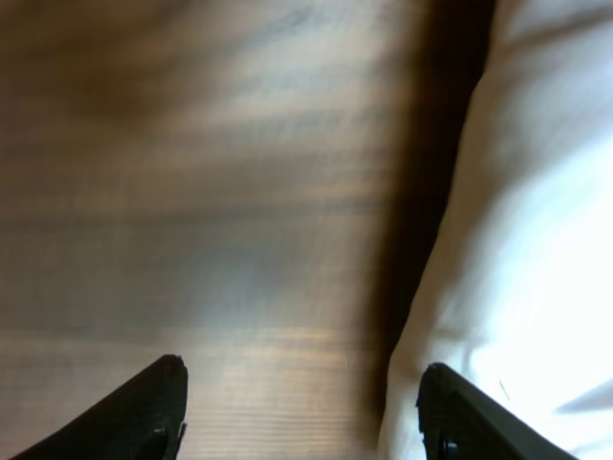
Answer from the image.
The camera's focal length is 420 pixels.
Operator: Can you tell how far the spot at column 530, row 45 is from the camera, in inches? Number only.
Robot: 5.2
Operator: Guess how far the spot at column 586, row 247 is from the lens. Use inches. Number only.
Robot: 6.2
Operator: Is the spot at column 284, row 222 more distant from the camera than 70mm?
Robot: Yes
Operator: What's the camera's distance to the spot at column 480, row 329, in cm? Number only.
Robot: 16.9
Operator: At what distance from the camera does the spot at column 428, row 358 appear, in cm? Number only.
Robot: 17.6
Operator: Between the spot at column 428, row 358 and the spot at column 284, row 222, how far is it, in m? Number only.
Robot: 0.086
